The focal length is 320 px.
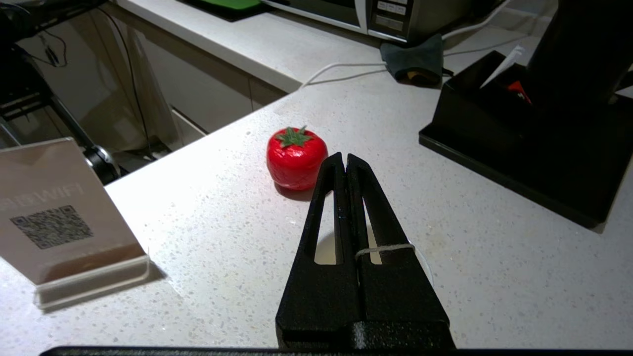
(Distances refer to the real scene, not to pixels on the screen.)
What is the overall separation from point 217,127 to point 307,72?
0.53 metres

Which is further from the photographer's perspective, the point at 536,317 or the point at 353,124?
the point at 353,124

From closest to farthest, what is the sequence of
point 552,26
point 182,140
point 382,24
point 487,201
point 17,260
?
point 17,260, point 487,201, point 552,26, point 382,24, point 182,140

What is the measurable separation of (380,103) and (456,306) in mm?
359

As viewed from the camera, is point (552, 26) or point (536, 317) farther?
point (552, 26)

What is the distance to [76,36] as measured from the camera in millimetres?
1249

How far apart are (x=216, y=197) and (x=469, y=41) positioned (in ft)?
2.31

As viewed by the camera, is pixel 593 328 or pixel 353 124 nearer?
pixel 593 328

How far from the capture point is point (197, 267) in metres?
0.33

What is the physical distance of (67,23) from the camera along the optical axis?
1204 millimetres

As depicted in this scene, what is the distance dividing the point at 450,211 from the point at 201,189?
0.31m

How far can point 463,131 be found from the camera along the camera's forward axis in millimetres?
436

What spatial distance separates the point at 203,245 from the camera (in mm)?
346

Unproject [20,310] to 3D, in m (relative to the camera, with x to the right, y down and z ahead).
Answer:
(-0.275, 0.119, 0.290)

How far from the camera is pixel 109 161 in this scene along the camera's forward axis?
39.83 inches

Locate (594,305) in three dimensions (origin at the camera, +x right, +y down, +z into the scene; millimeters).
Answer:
(265, 121, 307)

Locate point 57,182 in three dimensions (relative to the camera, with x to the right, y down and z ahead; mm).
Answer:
(-202, 1, 243)

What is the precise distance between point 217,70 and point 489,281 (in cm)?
79.3

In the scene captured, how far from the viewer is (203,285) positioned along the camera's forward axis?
31.3 cm

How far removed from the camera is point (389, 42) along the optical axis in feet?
2.28

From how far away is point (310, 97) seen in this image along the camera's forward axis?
0.57 m

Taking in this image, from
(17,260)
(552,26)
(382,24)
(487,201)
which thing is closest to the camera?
(17,260)

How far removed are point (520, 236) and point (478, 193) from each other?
7.1 cm
